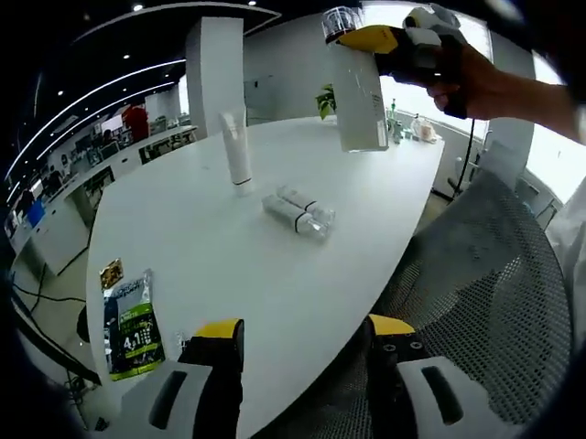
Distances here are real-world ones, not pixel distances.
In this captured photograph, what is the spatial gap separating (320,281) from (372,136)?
173mm

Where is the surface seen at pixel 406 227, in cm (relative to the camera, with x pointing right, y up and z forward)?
(18.9, 0.8, 31.4)

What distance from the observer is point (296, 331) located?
7.25 inches

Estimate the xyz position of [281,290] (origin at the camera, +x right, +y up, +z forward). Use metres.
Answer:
(-0.025, -0.070, 0.225)

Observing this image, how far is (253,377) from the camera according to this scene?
0.14 metres

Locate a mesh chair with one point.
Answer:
[476,283]

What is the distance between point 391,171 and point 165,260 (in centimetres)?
60.4

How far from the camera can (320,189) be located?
16.24 inches

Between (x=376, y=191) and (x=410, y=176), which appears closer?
(x=376, y=191)

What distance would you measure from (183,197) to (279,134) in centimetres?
63.4

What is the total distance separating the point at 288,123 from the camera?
1.19 metres

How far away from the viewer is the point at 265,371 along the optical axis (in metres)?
0.15

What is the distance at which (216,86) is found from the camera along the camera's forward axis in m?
1.94

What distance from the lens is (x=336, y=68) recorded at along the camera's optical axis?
0.417ft

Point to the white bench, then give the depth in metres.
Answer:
(201, 247), 0.278 metres

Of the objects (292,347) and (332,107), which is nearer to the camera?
(292,347)

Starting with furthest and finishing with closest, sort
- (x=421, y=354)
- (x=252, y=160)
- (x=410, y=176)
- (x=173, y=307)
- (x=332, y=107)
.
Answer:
(x=332, y=107)
(x=252, y=160)
(x=410, y=176)
(x=173, y=307)
(x=421, y=354)

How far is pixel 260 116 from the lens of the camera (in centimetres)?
309.3

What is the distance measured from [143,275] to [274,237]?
23.0 centimetres
